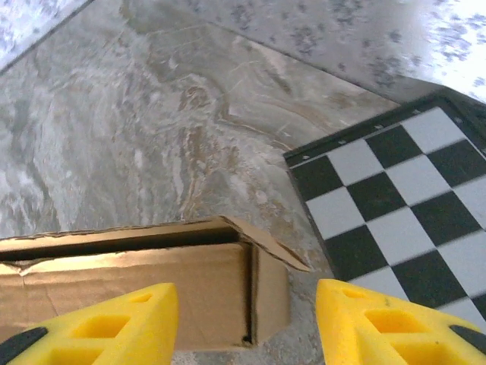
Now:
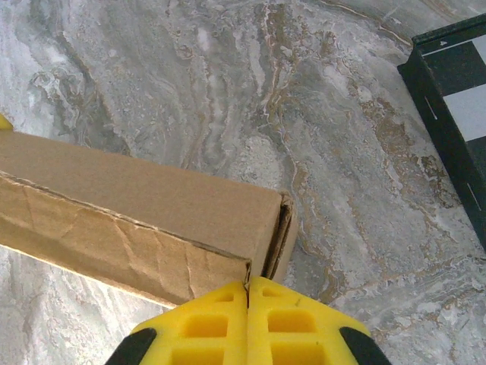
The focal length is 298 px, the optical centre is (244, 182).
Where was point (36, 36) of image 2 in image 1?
[12, 164]
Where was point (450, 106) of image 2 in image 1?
[312, 209]
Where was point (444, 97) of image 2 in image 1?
[307, 202]
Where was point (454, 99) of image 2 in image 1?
[315, 203]
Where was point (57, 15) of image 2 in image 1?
[31, 146]
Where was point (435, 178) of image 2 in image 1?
[319, 268]
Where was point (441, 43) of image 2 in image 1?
[304, 157]
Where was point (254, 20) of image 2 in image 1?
[178, 140]
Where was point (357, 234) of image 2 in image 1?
hidden
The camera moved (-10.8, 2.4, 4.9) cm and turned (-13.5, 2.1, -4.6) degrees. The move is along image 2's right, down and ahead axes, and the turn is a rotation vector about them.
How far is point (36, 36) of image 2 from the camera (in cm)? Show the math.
In image 1: (12, 164)
Lens distortion: small
With the camera's turn undone = (12, 164) rotated by (13.5, -2.1, 4.6) degrees = (-14, 68)
Shift in x = -14 - 36 = -50 px
Pixels from centre = -14 - 244 = -258 px
Depth = (focal length * move right - pixels from centre * move ahead) / shift = (298 * (-10.8) - (-258) * 4.9) / (-50) = (-3218.4 - (-1264.2)) / (-50) = -1954.2 / (-50) = 39.1 cm
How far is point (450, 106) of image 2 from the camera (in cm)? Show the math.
In image 1: (312, 209)
Lens distortion: small
With the camera's turn undone = (312, 209) rotated by (13.5, -2.1, 4.6) degrees = (301, 143)
Shift in x = 301 - 450 = -149 px
Pixels from centre = 301 - 244 = 57 px
Depth = (focal length * move right - pixels from centre * move ahead) / shift = (298 * (-10.8) - 57 * 4.9) / (-149) = (-3218.4 - 279.3) / (-149) = -3497.7 / (-149) = 23.5 cm
